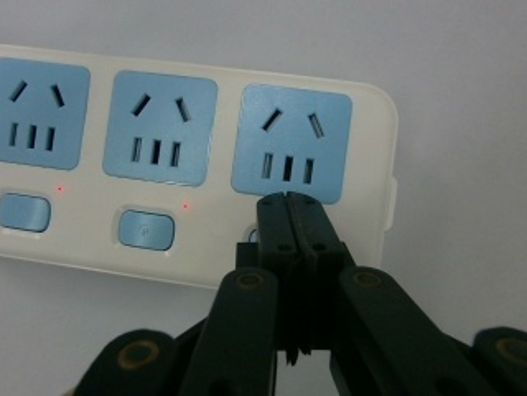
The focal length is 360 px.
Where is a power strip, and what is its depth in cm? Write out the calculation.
Position in the image: (96, 160)
Opposite edges: (135, 274), (158, 62)
Size in pixels = √((158 − 135)² + (274 − 62)²) = 213 px
True size ≈ 6.9 cm
Distance = focal length × true size / size in pixels = 360 × 6.9 / 213 = 11.7 cm
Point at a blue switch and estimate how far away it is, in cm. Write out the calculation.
Position in the image: (22, 210)
Opposite edges: (21, 228), (26, 195)
Size in pixels = √((26 − 21)² + (228 − 195)²) = 33 px
True size ≈ 1.1 cm
Distance = focal length × true size / size in pixels = 360 × 1.1 / 33 = 12.0 cm
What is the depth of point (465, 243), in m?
0.136
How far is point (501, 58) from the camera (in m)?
0.137
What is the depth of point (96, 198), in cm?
11.5
